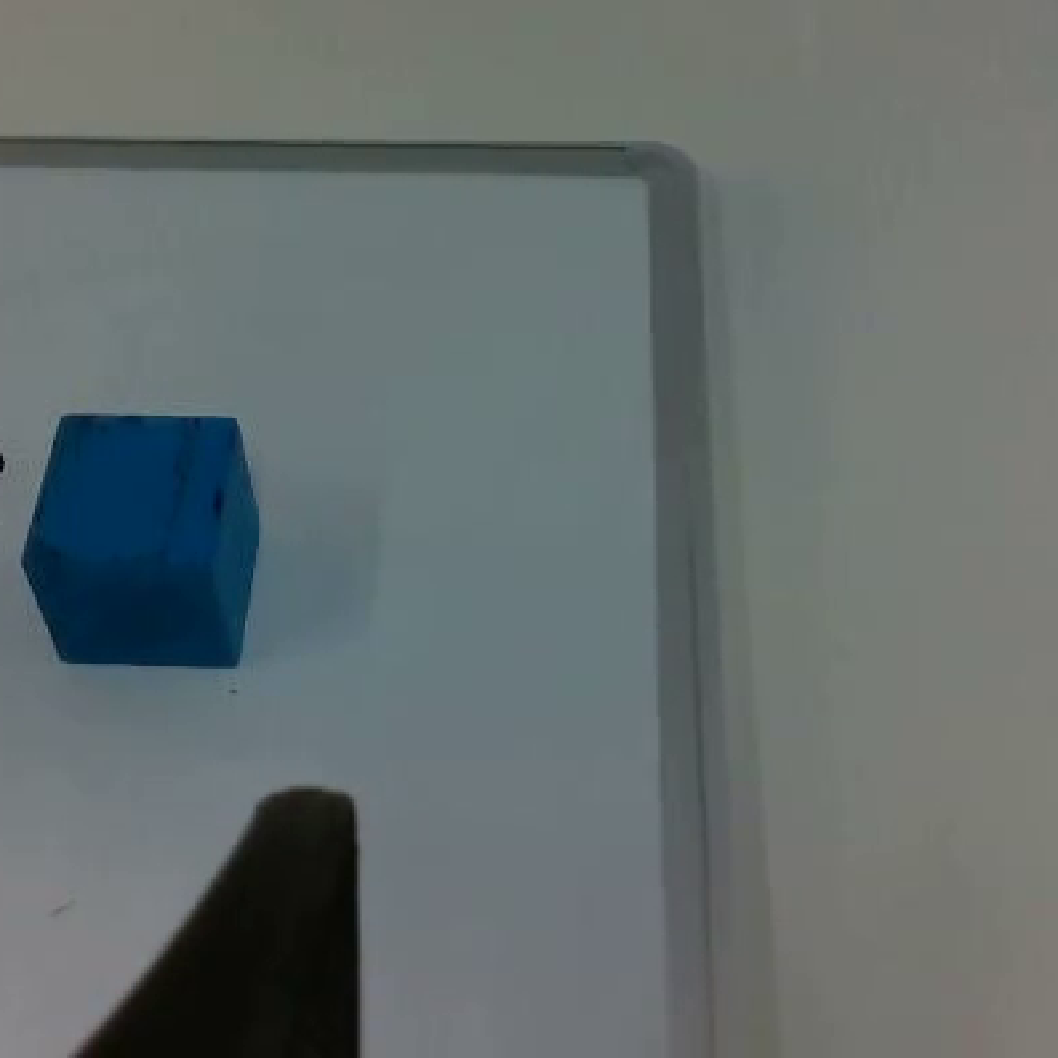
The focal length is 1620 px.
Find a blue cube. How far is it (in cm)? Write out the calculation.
Location: (142, 539)
Opposite edges: (141, 417), (141, 664)
Apparent size = 664 − 417 = 247 px
Physical size ≈ 6.8 cm
Distance = focal length × physical size ÷ apparent size = 1620 × 6.8 ÷ 247 = 44.6 cm
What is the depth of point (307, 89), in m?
0.616
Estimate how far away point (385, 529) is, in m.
0.475
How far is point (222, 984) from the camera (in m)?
0.089
